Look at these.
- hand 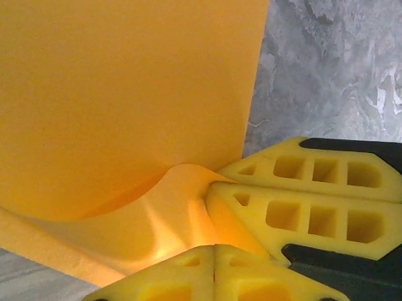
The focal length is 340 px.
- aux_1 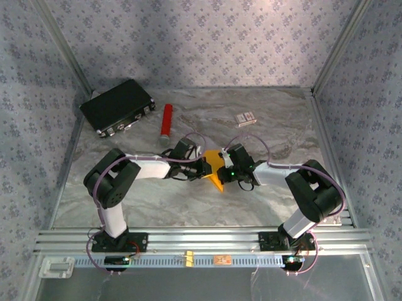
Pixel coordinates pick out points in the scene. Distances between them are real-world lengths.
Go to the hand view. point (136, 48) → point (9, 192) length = 2 inches
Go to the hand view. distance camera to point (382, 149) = 5 inches
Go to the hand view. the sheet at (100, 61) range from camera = 3 inches
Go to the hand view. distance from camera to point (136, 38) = 3 inches
